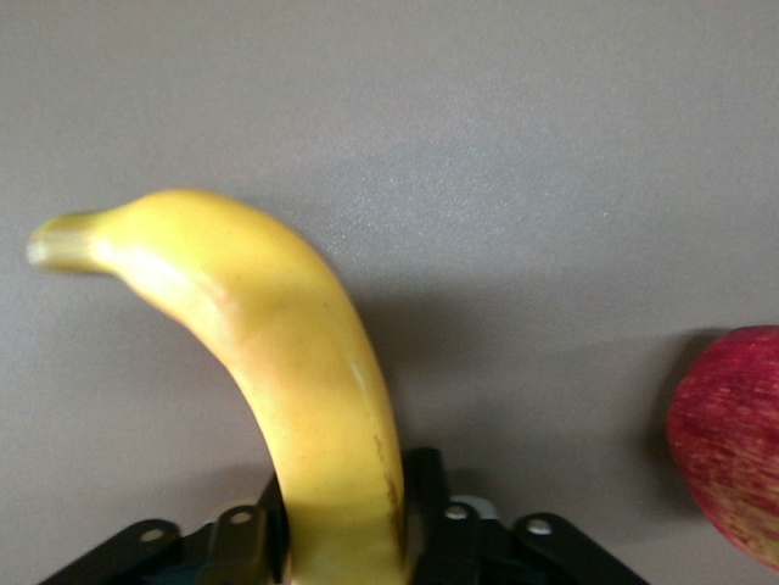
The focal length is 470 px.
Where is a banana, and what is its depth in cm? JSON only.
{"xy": [207, 258], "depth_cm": 11.8}
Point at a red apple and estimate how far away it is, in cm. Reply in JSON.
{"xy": [723, 413], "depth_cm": 12.2}
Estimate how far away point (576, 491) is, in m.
0.156
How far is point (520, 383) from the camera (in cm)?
15.3
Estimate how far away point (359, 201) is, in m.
0.148
